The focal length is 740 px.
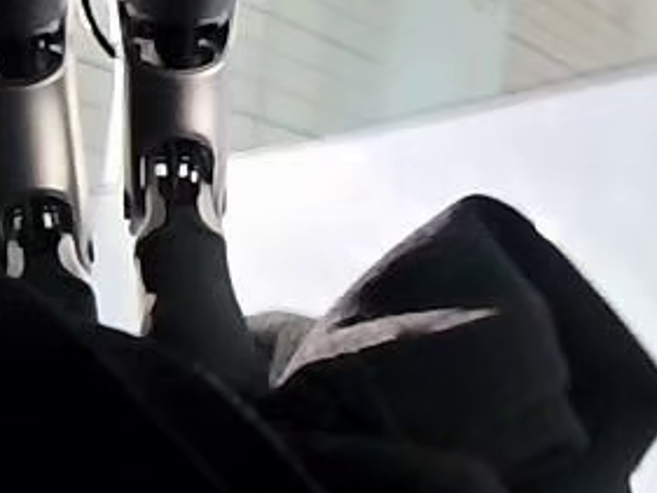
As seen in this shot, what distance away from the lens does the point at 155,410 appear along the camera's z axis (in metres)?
0.07

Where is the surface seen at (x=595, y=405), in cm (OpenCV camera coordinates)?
(3.4, 2.1, 10.0)

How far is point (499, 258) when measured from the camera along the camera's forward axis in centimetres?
10.6

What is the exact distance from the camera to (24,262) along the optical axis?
4.88 inches

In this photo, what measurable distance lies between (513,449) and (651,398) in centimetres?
2.6

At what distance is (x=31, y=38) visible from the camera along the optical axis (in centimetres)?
11.3

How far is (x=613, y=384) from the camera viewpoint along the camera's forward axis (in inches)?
4.07

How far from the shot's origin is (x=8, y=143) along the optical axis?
0.12m

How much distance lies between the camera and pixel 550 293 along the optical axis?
0.11 metres

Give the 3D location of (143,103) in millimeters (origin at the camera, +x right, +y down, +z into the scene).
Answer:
(-29, -22, 114)

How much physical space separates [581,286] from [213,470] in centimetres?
6.8

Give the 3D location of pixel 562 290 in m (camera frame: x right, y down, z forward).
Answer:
(0.032, 0.006, 0.110)

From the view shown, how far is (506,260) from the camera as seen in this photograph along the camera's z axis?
107 millimetres

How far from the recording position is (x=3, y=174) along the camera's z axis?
0.403ft

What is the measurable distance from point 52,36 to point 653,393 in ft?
0.34

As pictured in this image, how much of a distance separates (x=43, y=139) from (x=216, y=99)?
31 millimetres
